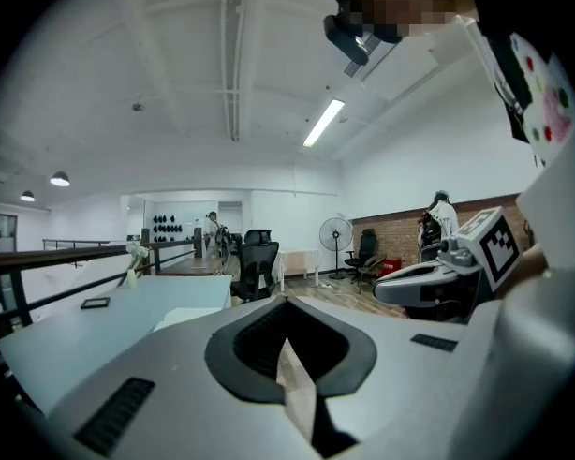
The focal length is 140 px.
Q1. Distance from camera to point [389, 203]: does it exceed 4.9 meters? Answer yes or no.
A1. no

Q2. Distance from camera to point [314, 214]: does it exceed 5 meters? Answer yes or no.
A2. no

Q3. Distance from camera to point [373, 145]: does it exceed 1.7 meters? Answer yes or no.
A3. yes

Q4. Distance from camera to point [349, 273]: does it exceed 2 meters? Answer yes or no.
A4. yes

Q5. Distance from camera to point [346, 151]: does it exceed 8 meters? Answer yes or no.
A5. no

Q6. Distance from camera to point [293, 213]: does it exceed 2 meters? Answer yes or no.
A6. yes

